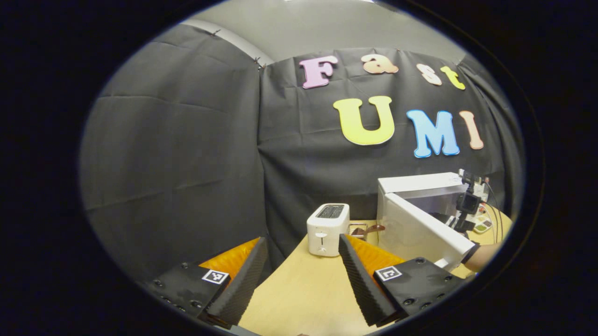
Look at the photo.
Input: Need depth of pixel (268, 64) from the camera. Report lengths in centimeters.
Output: Roughly 105.6 cm.
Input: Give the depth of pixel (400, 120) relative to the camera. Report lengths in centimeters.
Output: It's roughly 68.6 cm from the lens.
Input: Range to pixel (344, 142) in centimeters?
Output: Somewhere near 78.9 cm.
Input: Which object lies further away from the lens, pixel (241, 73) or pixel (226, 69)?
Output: Pixel (241, 73) is the more distant one.
